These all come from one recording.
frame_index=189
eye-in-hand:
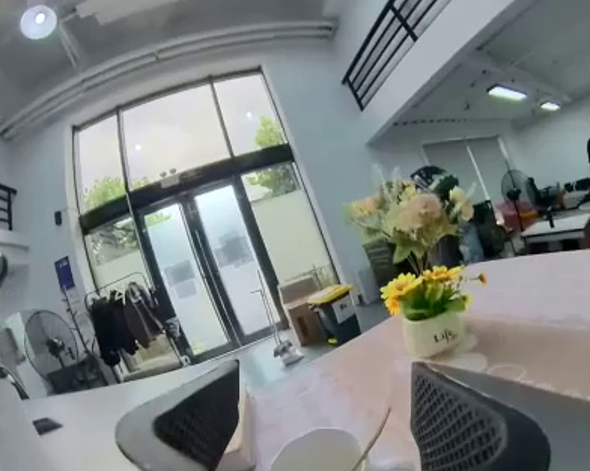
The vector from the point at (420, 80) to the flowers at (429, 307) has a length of 275 centimetres.
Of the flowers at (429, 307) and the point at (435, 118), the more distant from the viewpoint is the point at (435, 118).
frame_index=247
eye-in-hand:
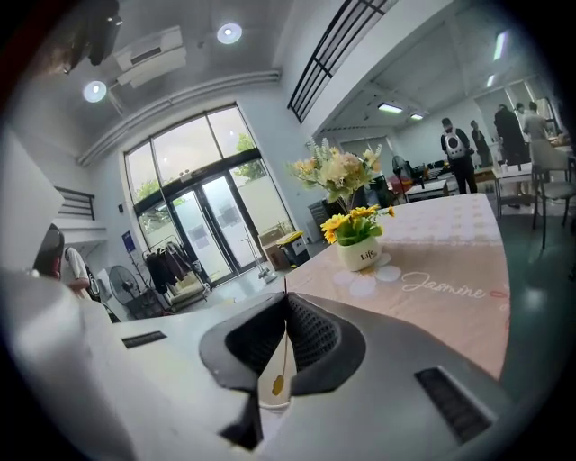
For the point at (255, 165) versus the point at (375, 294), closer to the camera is the point at (375, 294).
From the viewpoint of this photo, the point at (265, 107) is 288 centimetres away.
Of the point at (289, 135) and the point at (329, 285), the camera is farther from the point at (289, 135).
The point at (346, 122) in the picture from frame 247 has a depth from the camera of 305 centimetres.
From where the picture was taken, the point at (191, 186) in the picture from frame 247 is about 265 centimetres away.
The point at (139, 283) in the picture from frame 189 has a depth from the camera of 273 centimetres.
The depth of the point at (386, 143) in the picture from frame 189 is 352 centimetres.
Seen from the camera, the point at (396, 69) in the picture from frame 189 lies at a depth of 230 centimetres.
